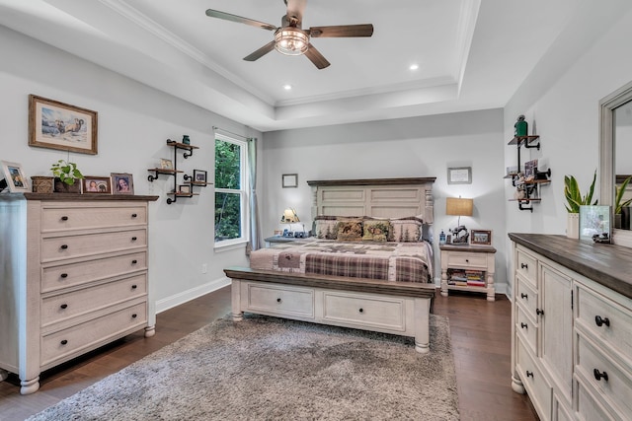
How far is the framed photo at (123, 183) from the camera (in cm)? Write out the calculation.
Edges: (111, 183), (133, 183)
Real span ≈ 22.3 cm
Span in pixels = 133 - 111 = 22 px
Focal length ≈ 310 px
Distance from the camera = focal length * real span / span in pixels = 310 * 22.3 / 22 = 314.2 cm
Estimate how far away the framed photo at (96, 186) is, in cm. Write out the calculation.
Edges: (82, 184), (110, 185)
Real span ≈ 26.3 cm
Span in pixels = sqrt((110 - 82)^2 + (185 - 184)^2) = 28 px
Distance from the camera = focal length * real span / span in pixels = 310 * 26.3 / 28 = 291.2 cm
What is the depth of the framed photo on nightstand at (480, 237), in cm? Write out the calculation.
Edges: (470, 237), (491, 237)
Real span ≈ 29.7 cm
Span in pixels = 491 - 470 = 21 px
Distance from the camera = focal length * real span / span in pixels = 310 * 29.7 / 21 = 438.4 cm
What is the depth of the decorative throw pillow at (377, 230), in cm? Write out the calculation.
Edges: (363, 230), (389, 230)
Real span ≈ 35.5 cm
Span in pixels = 389 - 363 = 26 px
Distance from the camera = focal length * real span / span in pixels = 310 * 35.5 / 26 = 423.3 cm
